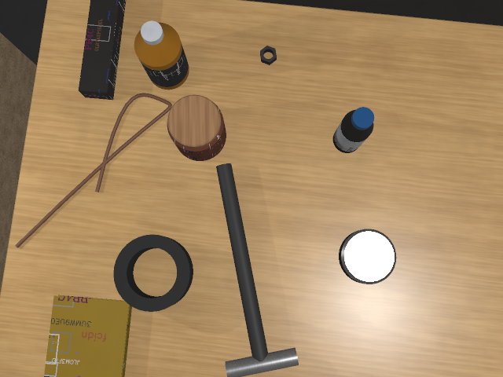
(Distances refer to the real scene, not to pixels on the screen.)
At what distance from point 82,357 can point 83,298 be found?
0.09 m

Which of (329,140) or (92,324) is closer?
(92,324)

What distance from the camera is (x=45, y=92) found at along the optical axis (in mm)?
945

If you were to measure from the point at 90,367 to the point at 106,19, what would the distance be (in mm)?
550

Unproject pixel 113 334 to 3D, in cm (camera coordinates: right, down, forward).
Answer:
(-21.2, 22.5, 87.4)

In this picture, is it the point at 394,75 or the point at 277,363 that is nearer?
the point at 277,363

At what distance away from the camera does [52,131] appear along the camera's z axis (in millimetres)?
937

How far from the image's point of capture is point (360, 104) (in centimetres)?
94.1

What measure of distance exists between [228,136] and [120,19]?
264 millimetres

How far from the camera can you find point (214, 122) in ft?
2.72

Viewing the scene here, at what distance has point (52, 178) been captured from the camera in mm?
927

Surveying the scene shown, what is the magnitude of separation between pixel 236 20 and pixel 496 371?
703mm

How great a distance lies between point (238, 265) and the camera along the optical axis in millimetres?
884

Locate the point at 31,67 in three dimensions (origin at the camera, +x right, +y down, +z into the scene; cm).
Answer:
(-56.3, -30.9, 145.9)

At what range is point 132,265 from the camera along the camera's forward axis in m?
0.89

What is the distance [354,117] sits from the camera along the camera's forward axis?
79.2 cm
